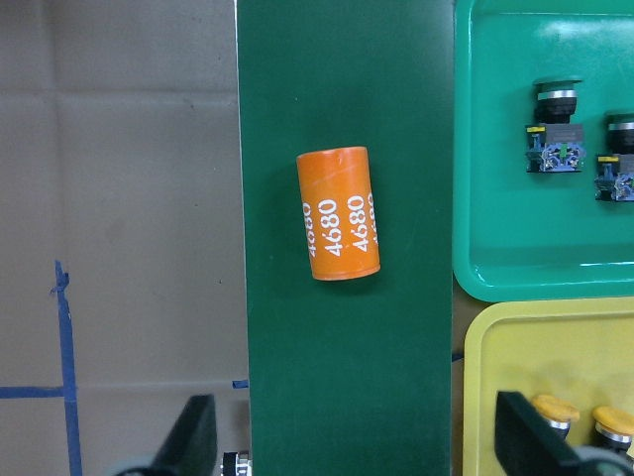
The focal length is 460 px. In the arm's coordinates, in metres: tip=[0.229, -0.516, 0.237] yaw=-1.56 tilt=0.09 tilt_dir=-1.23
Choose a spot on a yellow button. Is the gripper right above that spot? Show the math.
Yellow button: pixel (551, 407)
Where the gripper would land: (316, 306)
Gap right in the picture ≈ 0.209 m
Gap up in the picture ≈ -0.108 m
Picture right, in the arm's axes = (cos(yaw), sin(yaw)) = (cos(-1.56), sin(-1.56)) = (0.011, -1.000)
Picture up, in the arm's axes = (-sin(yaw), cos(yaw)) = (1.000, 0.011)
Move = gap right × picture right + gap up × picture up = 0.209 × (0.011, -1.000) + (-0.108) × (1.000, 0.011) = (-0.106, -0.210) m
Target = tip + move = (0.229, -0.516) + (-0.106, -0.210) = (0.123, -0.726) m
Length of the move = √((-0.106)² + (-0.210)²) = 0.235 m
Lined up (within 0.02 m)? 0.235 ≥ 0.02, so no
